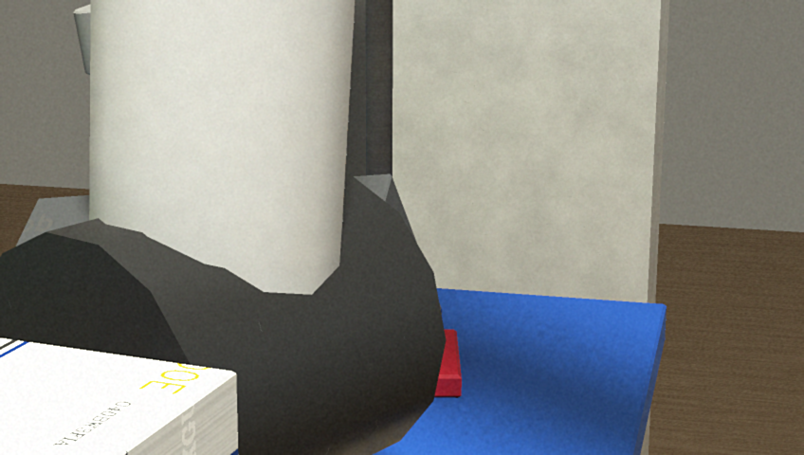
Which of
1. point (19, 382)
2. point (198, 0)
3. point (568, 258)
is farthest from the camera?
point (568, 258)

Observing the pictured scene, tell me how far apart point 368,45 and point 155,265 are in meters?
0.501

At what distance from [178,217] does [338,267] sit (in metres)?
0.059

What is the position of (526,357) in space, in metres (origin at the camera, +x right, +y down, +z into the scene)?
(0.080, 0.084, 1.037)

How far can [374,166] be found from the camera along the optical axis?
0.966 meters

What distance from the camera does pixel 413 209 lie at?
1982 millimetres

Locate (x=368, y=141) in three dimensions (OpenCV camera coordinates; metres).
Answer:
(-0.020, -0.051, 0.965)

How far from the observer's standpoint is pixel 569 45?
188.8 cm

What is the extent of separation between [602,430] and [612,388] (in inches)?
2.73

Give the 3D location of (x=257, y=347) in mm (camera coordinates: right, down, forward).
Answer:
(-42, 35, 470)

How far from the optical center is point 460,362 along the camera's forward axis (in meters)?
1.028

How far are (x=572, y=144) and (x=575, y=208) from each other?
7.8cm

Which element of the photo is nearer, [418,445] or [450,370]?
[418,445]

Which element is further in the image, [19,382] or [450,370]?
[450,370]

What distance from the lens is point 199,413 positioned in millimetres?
389

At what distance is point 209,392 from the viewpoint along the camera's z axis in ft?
1.288

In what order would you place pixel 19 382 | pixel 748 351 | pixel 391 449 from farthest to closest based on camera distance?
1. pixel 748 351
2. pixel 391 449
3. pixel 19 382

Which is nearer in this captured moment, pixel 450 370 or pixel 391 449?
pixel 391 449

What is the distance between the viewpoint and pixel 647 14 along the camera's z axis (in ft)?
6.099

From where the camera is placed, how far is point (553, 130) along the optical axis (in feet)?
6.293

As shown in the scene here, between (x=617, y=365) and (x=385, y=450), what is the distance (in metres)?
0.201

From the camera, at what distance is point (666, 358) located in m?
3.789
